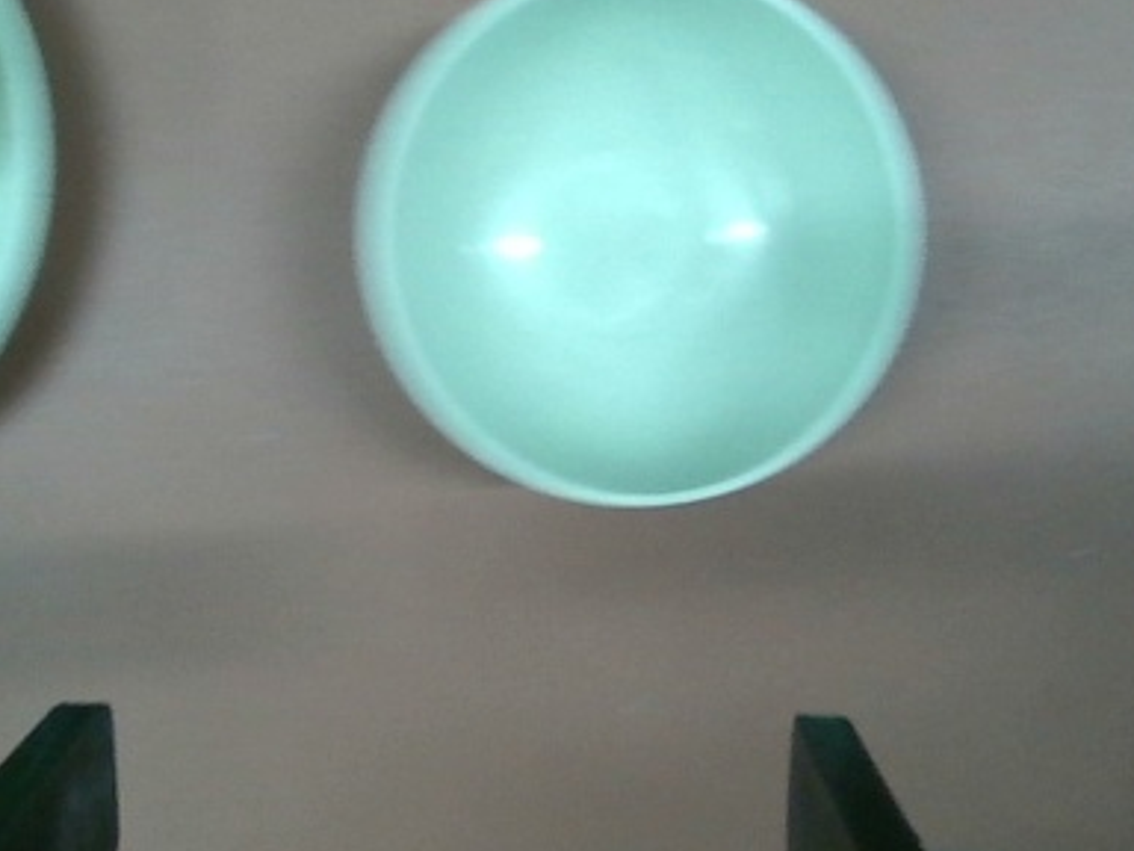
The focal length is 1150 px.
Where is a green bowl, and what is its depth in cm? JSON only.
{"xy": [645, 196], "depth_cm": 32.4}
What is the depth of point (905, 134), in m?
0.34
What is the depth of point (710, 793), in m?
0.35
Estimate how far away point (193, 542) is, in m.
0.34
